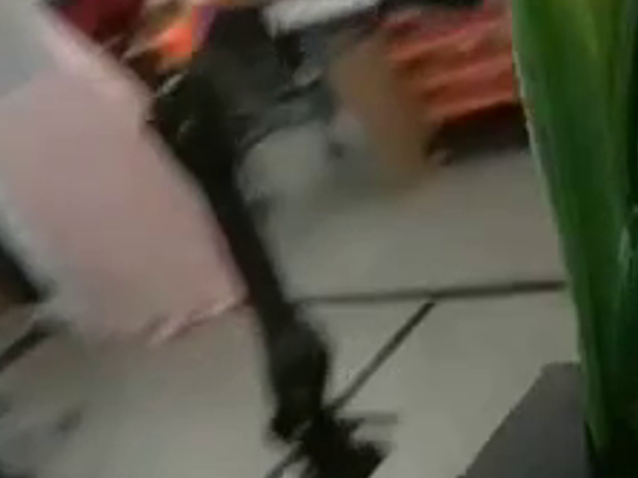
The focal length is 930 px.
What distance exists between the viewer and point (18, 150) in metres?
4.472

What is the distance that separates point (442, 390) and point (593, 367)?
8.826ft

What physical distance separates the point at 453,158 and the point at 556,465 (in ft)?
14.380

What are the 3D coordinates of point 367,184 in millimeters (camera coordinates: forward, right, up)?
(4790, 266, 276)

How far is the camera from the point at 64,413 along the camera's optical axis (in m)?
4.386

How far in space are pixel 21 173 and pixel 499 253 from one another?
233.0 cm

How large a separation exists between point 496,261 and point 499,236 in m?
0.184

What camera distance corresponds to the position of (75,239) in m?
4.587

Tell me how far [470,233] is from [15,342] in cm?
297.1

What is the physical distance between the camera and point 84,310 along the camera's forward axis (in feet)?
15.814

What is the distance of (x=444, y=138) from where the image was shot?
438.2 centimetres

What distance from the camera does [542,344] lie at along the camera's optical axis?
2635mm

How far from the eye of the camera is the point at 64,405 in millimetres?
4462

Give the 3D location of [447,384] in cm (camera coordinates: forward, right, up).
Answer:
(273.6, 38.7, -43.4)

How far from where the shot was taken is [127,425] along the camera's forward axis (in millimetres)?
3879

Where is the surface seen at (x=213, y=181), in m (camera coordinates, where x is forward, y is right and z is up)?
(0.884, -0.090, 0.052)

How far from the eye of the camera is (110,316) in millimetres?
4765
